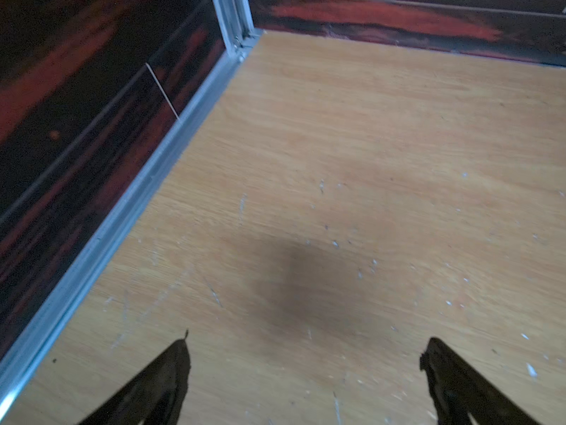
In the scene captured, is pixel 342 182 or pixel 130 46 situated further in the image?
pixel 130 46

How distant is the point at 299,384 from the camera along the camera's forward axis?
0.175 m

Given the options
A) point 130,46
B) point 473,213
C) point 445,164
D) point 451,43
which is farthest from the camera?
point 451,43

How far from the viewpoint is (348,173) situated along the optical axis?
25.4 cm

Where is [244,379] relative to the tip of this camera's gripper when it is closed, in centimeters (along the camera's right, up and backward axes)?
(-3.7, -6.7, -8.8)

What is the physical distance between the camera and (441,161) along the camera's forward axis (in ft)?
0.807

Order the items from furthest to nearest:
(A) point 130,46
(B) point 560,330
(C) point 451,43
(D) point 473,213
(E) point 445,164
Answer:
1. (C) point 451,43
2. (A) point 130,46
3. (E) point 445,164
4. (D) point 473,213
5. (B) point 560,330

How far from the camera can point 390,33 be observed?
35.8cm

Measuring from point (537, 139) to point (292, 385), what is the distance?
347 mm

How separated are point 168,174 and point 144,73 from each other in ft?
0.431

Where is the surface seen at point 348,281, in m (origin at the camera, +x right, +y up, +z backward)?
(0.058, -0.056, -0.203)

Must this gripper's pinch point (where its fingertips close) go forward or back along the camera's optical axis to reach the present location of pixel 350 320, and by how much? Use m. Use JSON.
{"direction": "forward", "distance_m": 0.095}

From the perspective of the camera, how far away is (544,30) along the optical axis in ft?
0.953

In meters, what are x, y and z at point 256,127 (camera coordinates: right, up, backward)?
(-0.032, 0.100, -0.305)

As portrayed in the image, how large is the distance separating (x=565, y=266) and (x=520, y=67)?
269 mm

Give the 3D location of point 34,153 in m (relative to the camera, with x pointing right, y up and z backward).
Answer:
(-0.229, 0.051, -0.241)

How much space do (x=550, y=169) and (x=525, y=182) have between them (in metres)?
0.035

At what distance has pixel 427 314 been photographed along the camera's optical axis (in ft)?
0.598

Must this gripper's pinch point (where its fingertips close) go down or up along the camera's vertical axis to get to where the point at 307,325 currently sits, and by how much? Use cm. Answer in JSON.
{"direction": "down", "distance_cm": 3.5}

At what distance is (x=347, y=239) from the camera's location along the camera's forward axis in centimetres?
22.0

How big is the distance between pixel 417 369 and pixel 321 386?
0.072 metres

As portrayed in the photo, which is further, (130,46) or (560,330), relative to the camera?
(130,46)

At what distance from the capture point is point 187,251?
0.238 m

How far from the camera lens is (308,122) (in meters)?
0.297

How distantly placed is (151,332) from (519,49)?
554mm

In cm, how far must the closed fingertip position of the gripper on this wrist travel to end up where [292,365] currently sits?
10.4

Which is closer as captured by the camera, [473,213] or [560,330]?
[560,330]
